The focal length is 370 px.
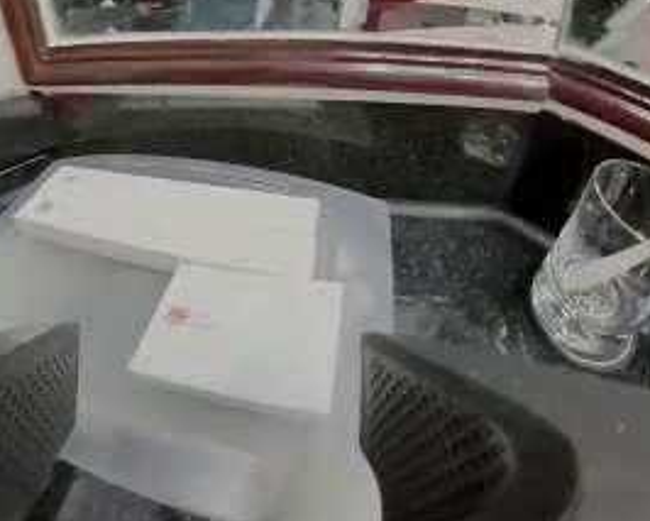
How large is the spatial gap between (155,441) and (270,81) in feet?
0.672

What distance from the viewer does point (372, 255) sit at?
0.736ft

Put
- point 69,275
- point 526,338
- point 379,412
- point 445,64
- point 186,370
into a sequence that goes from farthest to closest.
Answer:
point 526,338, point 445,64, point 69,275, point 186,370, point 379,412

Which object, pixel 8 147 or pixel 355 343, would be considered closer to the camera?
pixel 355 343

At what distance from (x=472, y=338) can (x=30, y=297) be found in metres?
0.259

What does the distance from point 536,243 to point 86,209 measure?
0.325 meters

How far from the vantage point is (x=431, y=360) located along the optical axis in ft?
0.269

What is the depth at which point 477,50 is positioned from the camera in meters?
0.206

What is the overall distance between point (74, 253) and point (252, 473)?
15.2 cm

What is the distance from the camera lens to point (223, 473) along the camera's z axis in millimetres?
142

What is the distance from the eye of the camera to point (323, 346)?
0.166 metres

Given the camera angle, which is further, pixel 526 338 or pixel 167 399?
pixel 526 338

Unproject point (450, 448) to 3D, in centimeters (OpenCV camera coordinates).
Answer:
(2.5, 3.6, 7.2)

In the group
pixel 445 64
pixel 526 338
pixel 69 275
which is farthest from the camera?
pixel 526 338

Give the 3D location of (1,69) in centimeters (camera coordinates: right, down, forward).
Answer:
(-24.3, -13.4, 18.1)

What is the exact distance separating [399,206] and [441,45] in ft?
0.424

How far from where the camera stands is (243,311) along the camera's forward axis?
0.171 m

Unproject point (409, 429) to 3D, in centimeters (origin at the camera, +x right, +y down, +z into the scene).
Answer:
(1.9, 3.7, 8.4)

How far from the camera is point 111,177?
0.214m

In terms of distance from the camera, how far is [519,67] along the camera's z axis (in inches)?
8.40

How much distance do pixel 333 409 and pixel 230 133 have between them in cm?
19.2

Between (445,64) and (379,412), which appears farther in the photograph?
(445,64)

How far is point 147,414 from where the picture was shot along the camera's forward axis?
0.491 feet
